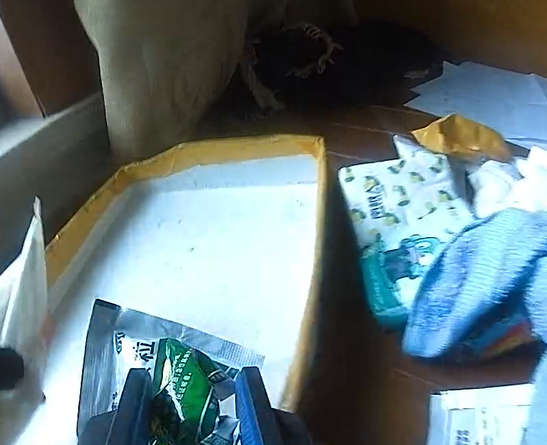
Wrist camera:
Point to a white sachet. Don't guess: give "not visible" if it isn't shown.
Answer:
[477, 437]
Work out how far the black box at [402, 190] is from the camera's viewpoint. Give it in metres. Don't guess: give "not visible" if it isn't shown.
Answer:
not visible
